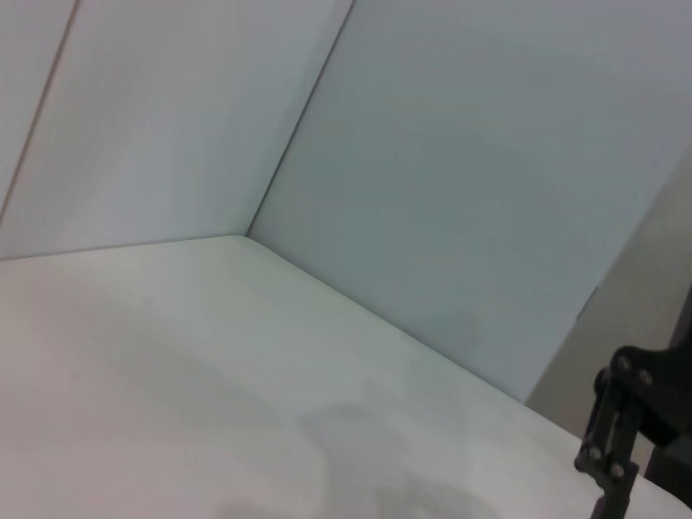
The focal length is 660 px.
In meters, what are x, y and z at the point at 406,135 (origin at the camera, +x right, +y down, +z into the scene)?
(0.077, -0.146, 0.758)

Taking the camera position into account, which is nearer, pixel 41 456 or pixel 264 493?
pixel 41 456

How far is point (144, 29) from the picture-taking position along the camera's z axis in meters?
0.49

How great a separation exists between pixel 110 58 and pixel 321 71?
1.154 feet

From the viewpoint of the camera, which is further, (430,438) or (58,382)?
(430,438)

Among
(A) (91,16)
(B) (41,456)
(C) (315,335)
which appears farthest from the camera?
(C) (315,335)

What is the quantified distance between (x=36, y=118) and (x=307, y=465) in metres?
0.29

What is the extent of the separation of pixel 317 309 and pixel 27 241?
30.7cm

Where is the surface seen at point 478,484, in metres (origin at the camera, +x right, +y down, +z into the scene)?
(0.110, 0.175, 0.520)

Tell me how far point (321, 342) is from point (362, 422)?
125mm

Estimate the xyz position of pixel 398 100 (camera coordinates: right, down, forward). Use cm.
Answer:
(6.9, -18.7, 75.7)

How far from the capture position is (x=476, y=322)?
0.75 meters

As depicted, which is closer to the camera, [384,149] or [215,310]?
[215,310]

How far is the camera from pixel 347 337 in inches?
26.66

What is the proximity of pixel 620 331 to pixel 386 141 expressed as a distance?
20.30 inches

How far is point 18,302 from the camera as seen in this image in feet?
1.47

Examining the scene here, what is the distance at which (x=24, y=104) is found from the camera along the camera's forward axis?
1.397 feet

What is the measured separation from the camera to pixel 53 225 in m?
0.51

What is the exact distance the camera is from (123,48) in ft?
1.57

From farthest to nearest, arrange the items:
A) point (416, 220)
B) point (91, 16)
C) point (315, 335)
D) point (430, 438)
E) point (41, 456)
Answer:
point (416, 220)
point (315, 335)
point (430, 438)
point (91, 16)
point (41, 456)

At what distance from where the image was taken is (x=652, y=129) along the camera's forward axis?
26.59 inches

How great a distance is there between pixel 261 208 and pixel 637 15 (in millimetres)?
465

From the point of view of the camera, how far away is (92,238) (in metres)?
0.56
